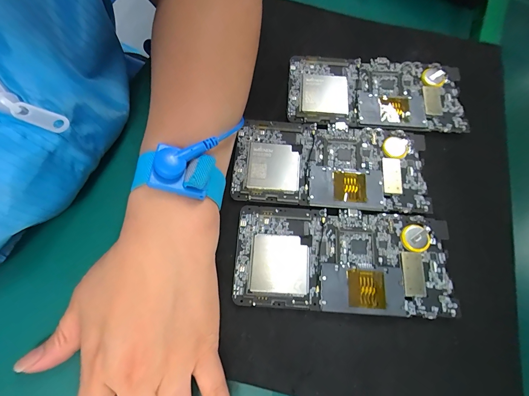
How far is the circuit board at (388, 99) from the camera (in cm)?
24.6
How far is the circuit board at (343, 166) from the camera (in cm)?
22.5
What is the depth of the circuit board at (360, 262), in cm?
20.4
